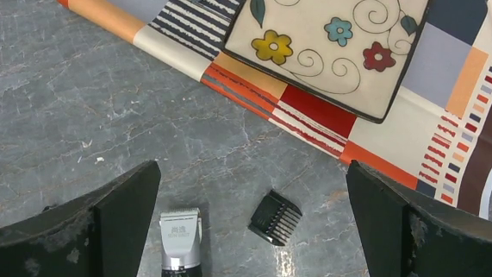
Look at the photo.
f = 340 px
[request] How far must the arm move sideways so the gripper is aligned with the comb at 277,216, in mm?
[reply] right: 25 mm
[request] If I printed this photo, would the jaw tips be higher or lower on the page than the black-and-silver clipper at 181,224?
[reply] higher
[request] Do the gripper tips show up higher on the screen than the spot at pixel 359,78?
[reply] no
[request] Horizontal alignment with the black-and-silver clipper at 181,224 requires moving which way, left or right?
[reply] left
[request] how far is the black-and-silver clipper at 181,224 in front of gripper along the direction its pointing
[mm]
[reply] 64 mm
